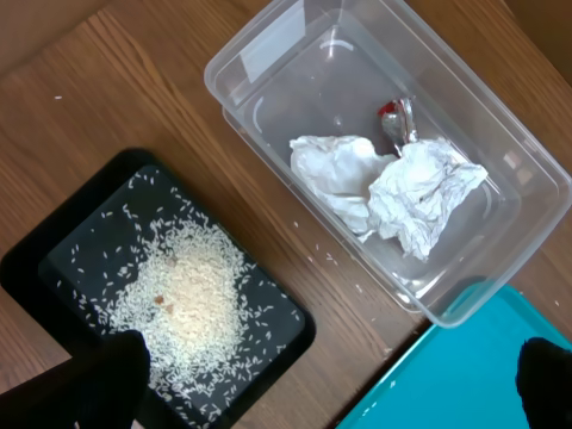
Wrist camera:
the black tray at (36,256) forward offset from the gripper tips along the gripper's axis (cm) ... 26.7
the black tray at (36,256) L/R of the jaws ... left
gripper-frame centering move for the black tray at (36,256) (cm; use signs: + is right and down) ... [-31.0, 14.1]
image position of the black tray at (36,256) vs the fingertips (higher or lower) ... higher
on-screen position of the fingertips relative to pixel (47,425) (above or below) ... above
